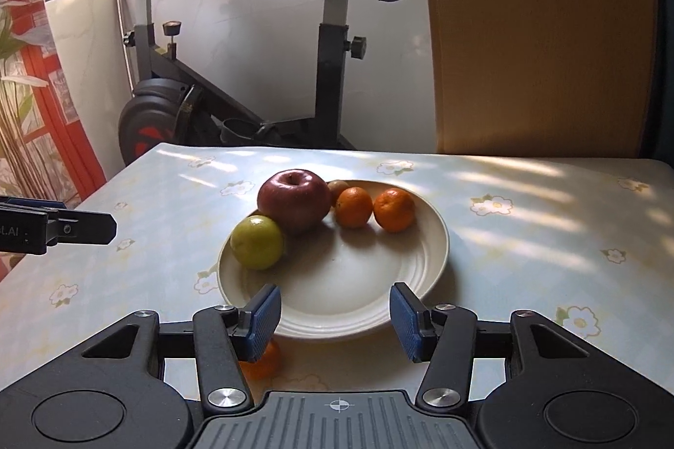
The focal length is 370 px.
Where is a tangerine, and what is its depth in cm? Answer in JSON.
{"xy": [394, 206], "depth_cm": 32.3}
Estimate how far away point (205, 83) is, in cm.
92.9
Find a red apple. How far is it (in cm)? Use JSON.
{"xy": [296, 197], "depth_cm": 32.4}
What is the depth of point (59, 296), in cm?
32.9
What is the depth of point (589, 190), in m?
0.343
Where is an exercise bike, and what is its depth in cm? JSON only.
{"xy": [174, 105], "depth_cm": 96.6}
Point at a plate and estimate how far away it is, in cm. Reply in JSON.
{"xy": [334, 274], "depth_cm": 30.7}
